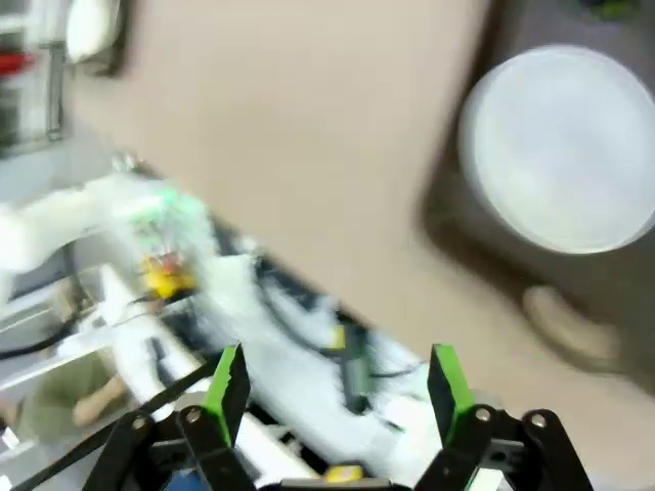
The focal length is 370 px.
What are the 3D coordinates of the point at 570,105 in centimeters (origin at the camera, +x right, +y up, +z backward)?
(15.4, 9.6, -19.3)

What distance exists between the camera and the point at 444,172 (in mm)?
251

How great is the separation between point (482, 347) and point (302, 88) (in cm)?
27.3

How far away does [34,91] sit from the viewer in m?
2.350

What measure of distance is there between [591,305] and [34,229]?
2.502ft

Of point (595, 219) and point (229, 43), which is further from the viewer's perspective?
point (229, 43)

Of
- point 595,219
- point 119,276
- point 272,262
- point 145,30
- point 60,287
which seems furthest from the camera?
point 60,287

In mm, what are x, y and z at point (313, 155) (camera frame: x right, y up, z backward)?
(-17, 87, -324)

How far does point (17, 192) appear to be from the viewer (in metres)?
2.681

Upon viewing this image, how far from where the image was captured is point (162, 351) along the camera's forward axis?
0.882 metres

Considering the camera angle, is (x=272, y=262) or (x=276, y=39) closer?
(x=276, y=39)

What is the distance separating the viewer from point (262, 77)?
32.2cm

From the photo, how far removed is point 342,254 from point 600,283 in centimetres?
22.4

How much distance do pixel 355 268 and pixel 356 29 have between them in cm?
21.0

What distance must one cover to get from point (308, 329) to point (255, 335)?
15.7 cm

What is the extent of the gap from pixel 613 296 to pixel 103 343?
97.6 cm

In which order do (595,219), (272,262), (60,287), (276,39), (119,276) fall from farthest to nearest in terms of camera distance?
(60,287)
(119,276)
(272,262)
(276,39)
(595,219)

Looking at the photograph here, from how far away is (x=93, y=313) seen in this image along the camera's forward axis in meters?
1.028

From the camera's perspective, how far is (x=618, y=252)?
20.2cm

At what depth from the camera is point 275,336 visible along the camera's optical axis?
688mm

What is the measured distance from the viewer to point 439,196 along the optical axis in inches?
10.28

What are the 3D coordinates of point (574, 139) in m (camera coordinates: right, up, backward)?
(0.158, 0.075, -0.199)

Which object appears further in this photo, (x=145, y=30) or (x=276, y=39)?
(x=145, y=30)
